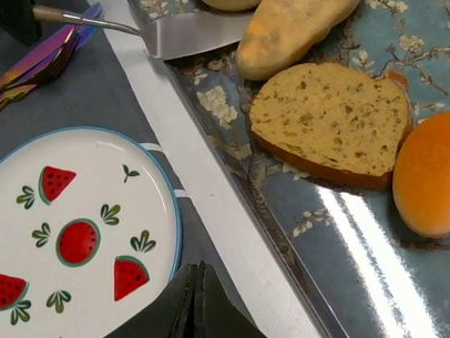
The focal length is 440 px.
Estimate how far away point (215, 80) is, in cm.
37.5
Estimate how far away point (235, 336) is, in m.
0.085
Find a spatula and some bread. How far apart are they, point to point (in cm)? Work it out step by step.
Spatula: pixel (190, 33), depth ≈ 39.0 cm
Bread: pixel (335, 122), depth ≈ 31.1 cm
Offset across the image ≈ 14.7 cm
Depth offset = 39.0 − 31.1 = 7.9 cm
Distance = √(offset across the image² + depth offset²) = √(14.7² + 7.9²) = 16.7 cm
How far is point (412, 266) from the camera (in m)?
0.295
